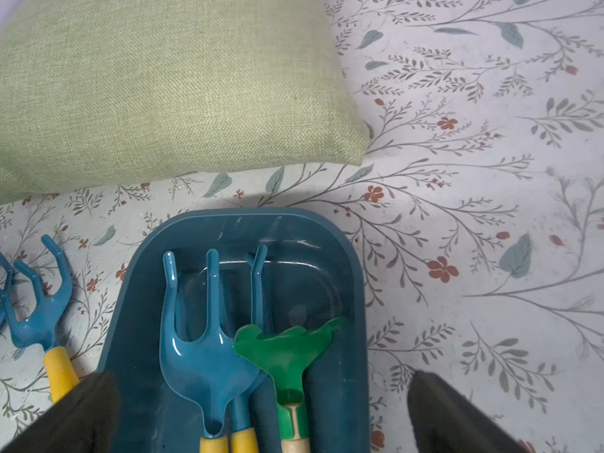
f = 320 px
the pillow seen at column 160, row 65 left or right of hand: Left.
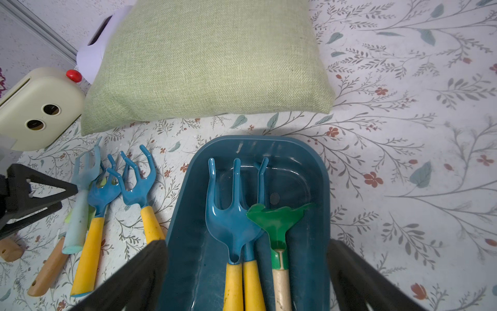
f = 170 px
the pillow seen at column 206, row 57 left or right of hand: Left.
